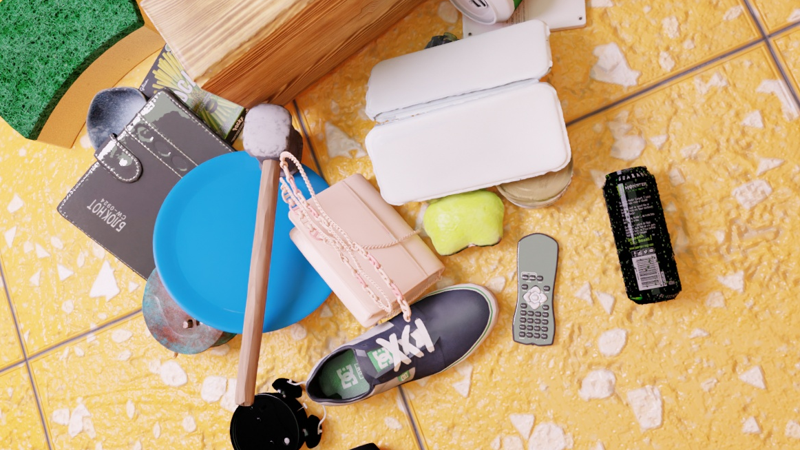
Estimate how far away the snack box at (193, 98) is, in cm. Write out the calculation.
Endpoints: (151, 66), (238, 136)
Actual size: about 14.5 cm
Size in pixels = sqrt((238 - 151)^2 + (136 - 66)^2) = 112 px
Focal length: about 630 px
Depth = focal length * actual size / size in pixels = 630 * 14.5 / 112 = 81.6 cm
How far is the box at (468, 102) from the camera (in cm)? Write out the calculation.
Endpoints: (364, 140), (558, 98)
Actual size: about 21.1 cm
Size in pixels = sqrt((558 - 364)^2 + (140 - 98)^2) = 198 px
Depth = focal length * actual size / size in pixels = 630 * 21.1 / 198 = 67.1 cm
